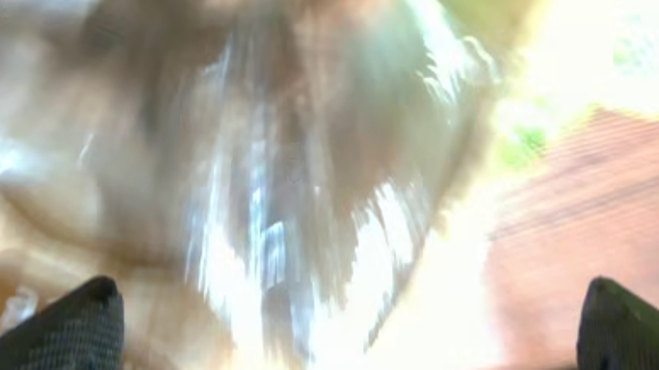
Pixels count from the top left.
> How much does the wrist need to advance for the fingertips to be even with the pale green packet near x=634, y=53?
8.6 centimetres
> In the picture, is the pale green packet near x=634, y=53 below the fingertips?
no
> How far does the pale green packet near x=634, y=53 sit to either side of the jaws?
right by 8.8 centimetres
